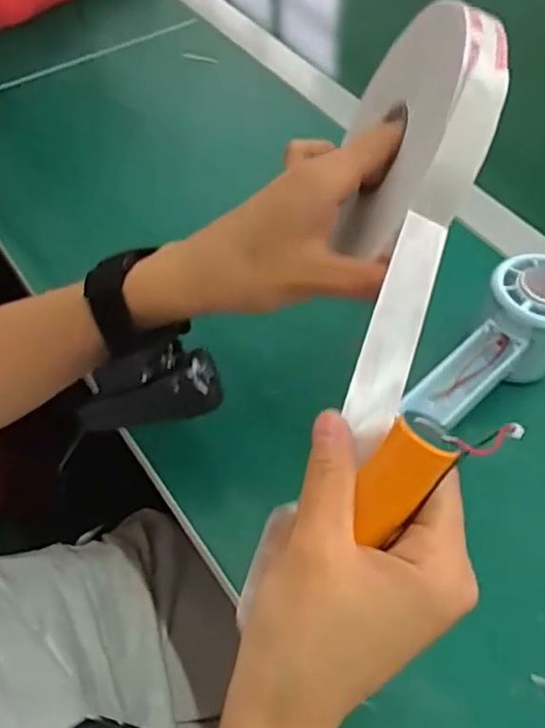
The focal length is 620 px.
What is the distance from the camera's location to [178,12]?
654 millimetres

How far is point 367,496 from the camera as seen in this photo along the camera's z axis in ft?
0.69

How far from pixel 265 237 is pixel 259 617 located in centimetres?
15.9

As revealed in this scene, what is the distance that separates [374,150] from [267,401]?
0.591 ft

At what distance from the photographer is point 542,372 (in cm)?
39.8

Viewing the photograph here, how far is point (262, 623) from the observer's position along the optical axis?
19.1cm

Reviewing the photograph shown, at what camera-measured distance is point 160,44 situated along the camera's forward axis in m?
0.63

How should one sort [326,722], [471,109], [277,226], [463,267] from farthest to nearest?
[463,267], [277,226], [471,109], [326,722]

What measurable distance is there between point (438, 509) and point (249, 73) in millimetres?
514

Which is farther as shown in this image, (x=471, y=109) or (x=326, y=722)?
(x=471, y=109)

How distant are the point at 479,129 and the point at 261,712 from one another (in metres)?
0.22

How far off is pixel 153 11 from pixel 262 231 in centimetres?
48.6

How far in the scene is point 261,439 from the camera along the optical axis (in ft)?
1.35

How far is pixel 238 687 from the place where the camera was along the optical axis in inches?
7.57

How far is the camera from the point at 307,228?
276 mm

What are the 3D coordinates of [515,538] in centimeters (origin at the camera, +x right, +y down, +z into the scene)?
(13.5, 9.7, 35.0)

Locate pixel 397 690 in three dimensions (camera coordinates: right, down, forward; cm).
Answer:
(5.9, 15.5, 29.2)

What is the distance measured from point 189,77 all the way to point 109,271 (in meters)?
0.38

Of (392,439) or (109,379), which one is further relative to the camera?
(109,379)

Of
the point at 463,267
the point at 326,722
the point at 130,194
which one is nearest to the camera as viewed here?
the point at 326,722

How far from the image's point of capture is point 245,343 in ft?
1.31

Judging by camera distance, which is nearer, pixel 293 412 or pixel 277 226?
pixel 277 226

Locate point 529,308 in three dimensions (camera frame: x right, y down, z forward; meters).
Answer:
(0.143, -0.031, 0.363)
